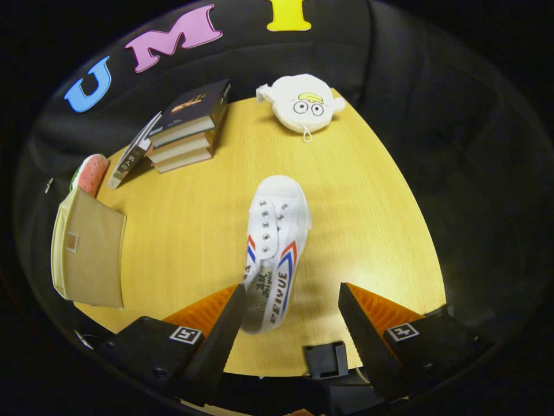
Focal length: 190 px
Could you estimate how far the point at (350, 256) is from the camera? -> 0.256 m
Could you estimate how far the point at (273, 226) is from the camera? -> 0.250 m
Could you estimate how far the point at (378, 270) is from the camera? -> 0.237 m
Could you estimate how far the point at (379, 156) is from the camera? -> 0.339 m
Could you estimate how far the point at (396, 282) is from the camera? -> 0.220 m
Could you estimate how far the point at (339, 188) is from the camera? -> 0.317 m
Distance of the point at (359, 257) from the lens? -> 0.252 m
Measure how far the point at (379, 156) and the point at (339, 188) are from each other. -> 0.133 m
